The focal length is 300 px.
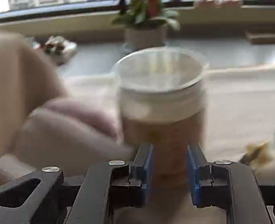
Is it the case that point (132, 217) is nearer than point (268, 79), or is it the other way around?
point (132, 217)

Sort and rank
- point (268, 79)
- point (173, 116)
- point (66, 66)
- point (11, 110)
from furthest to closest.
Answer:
point (66, 66), point (268, 79), point (11, 110), point (173, 116)

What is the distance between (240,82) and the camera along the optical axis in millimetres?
389

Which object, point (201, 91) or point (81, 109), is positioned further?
point (81, 109)

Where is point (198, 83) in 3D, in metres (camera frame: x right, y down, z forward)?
(0.044, -0.020, 0.213)

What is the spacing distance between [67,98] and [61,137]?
2.00 inches

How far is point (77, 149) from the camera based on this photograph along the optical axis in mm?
226

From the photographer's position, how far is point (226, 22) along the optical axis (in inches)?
78.65

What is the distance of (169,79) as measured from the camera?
0.220 metres

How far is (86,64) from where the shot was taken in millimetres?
1751

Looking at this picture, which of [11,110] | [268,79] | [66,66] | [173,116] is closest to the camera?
[173,116]

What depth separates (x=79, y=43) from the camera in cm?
203.2

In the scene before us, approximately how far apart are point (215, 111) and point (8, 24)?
2049 mm

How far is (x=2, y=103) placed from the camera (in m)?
0.243

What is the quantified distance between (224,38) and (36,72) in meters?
1.834

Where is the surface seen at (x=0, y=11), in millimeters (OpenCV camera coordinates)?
(-1084, -743, 2079)

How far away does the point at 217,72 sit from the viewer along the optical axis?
419 millimetres

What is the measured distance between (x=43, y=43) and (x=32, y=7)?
0.337 metres

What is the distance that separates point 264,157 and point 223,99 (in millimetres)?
117

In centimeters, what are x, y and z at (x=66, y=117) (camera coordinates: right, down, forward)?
(-5.7, 0.5, 23.9)

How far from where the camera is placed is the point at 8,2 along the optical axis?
6.725 ft

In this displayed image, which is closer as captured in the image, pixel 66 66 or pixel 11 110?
pixel 11 110

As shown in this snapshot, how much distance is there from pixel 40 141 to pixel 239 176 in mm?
174
